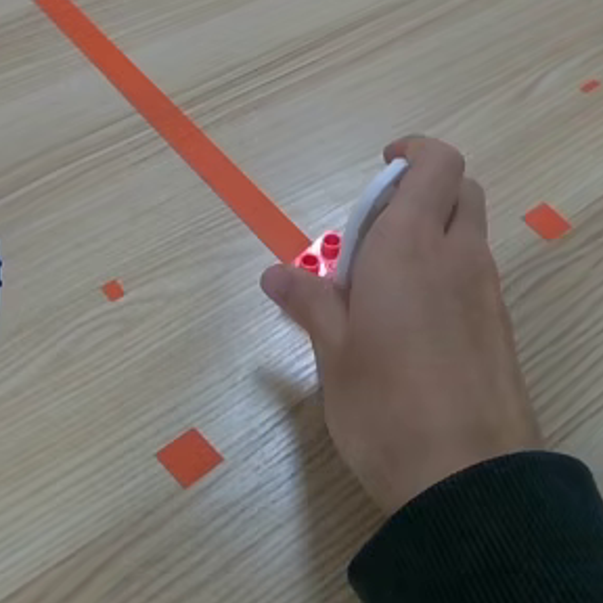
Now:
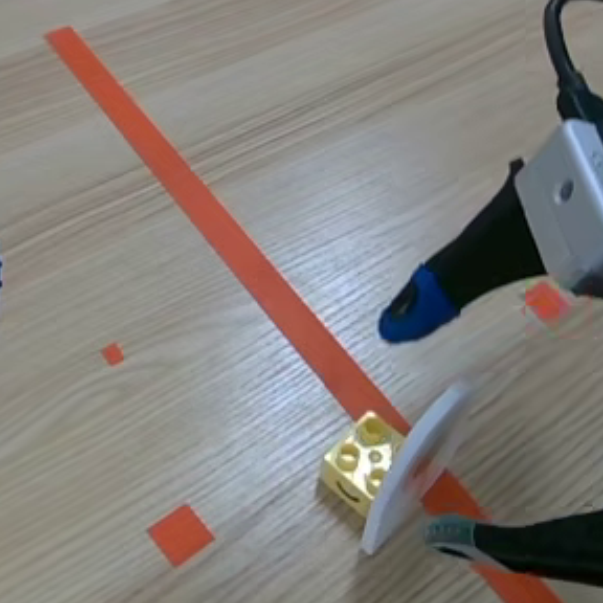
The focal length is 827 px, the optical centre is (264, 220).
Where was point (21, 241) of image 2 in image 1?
[18, 188]
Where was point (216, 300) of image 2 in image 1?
[215, 235]
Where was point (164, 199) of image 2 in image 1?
[158, 144]
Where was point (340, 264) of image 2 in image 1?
[337, 197]
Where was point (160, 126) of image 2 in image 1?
[151, 76]
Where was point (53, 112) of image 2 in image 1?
[43, 67]
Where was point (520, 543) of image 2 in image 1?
moved
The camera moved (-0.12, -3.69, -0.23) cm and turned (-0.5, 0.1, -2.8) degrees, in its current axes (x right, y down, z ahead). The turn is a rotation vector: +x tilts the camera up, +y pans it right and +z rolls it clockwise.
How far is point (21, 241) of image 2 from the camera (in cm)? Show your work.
Match in image 1: (18, 188)
Lens distortion: small
With the camera's turn undone = (18, 188) rotated by (0.5, -0.1, 2.8) degrees = (18, 169)
Shift in y = 169 - 241 = -72 px
Pixels from centre = 169 - 220 = -51 px
Depth = (focal length × move down - pixels from centre × move ahead) / shift = (827 × (-3.69) - (-51) × (-0.23)) / (-72) = (-3051.63 - 11.73) / (-72) = -3063.36 / (-72) = 42.5 cm
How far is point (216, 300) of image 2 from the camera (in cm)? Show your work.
Match in image 1: (215, 235)
Lens distortion: small
With the camera's turn undone = (215, 235) rotated by (0.5, -0.1, 2.8) degrees = (213, 225)
Shift in y = 225 - 300 = -75 px
Pixels from centre = 225 - 220 = 5 px
Depth = (focal length × move down - pixels from centre × move ahead) / shift = (827 × (-3.69) - 5 × (-0.23)) / (-75) = (-3051.63 - (-1.15)) / (-75) = -3050.48 / (-75) = 40.7 cm
